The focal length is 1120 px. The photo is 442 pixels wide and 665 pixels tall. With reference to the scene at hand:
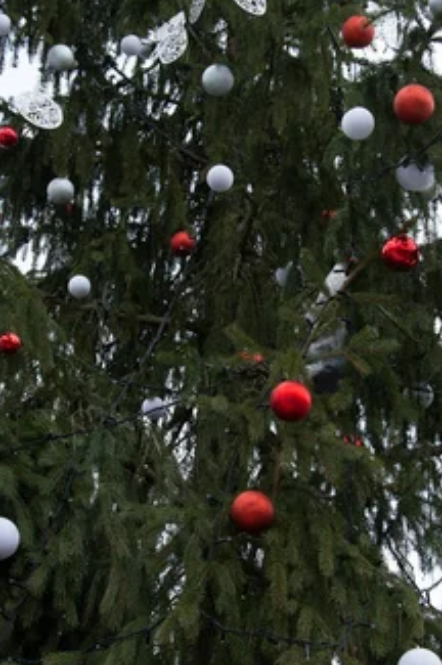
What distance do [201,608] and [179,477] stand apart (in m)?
0.42

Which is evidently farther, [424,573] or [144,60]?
[144,60]

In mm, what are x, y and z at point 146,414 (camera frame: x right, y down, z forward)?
(-280, 306, 4207)

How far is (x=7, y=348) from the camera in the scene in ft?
11.7

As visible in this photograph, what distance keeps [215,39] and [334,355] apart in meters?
2.71

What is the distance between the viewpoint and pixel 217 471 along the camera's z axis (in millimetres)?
3544

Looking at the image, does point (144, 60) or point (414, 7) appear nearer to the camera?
point (414, 7)

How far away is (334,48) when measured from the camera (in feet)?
15.7

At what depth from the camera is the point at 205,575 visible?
2.91 meters

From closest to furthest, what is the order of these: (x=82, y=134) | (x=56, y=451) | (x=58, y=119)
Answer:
(x=56, y=451), (x=58, y=119), (x=82, y=134)

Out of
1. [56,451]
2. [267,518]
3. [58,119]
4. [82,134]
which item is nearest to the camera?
[267,518]

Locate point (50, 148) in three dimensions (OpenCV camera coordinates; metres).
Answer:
(-0.78, -0.84, 5.08)

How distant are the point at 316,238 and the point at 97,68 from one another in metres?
1.40

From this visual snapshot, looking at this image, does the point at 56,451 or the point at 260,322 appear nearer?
the point at 56,451

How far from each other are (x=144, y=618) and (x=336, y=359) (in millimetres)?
919

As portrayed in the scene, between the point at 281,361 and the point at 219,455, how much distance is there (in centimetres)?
84

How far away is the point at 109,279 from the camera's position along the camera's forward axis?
496 centimetres

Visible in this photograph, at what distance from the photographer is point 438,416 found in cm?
458

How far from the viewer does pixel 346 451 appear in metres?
2.95

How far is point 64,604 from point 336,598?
82cm

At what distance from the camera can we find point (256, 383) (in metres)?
3.43

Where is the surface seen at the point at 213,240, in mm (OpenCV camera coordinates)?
(-32, -413, 5019)

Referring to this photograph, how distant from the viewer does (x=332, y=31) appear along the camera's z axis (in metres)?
4.47
